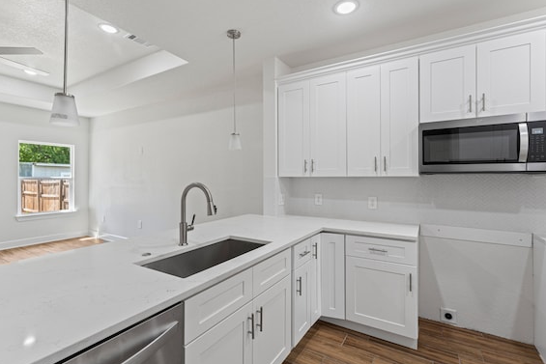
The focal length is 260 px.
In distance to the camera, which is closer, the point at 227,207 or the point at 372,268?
the point at 372,268

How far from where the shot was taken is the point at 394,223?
8.34ft

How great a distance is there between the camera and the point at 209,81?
3.64 meters

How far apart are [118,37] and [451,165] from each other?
3.57 metres

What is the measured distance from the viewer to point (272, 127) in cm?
289

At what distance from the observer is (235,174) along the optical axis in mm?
3701

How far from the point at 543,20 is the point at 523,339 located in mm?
2389

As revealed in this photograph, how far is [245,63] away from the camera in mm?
3052

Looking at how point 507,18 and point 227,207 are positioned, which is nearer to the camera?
point 507,18

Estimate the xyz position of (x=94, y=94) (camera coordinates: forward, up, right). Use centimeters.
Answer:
(414, 141, -287)

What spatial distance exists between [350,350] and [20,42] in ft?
15.4

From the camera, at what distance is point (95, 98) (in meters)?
4.32

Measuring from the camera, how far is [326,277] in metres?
2.28

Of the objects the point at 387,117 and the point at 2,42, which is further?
the point at 2,42

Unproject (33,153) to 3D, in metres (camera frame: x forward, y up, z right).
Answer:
(5.11, 0.58, -4.73)

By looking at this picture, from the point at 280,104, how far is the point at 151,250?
199cm

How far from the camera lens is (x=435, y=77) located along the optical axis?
2.10 metres

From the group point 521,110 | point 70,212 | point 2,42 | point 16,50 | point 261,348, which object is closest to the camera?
point 261,348

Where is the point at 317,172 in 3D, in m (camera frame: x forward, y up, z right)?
(2.66, 0.10, 0.45)

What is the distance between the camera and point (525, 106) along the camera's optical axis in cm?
182

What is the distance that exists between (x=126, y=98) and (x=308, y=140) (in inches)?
135

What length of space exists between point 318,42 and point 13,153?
5817 millimetres

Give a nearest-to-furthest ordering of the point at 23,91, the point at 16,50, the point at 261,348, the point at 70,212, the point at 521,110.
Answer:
1. the point at 261,348
2. the point at 521,110
3. the point at 16,50
4. the point at 23,91
5. the point at 70,212
